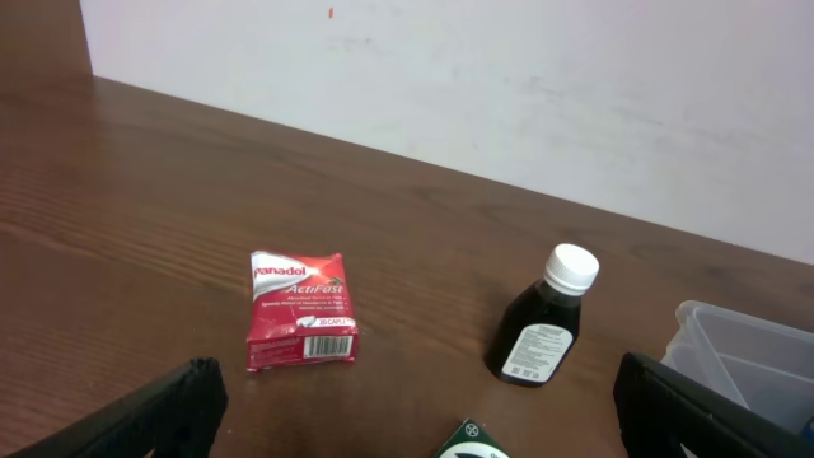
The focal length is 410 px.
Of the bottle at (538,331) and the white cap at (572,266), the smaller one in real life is the white cap.
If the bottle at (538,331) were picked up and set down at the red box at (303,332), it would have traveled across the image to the left.
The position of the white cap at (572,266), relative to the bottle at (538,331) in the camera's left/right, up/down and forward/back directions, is 15 millimeters right, 45 millimeters up and 22 millimeters back.
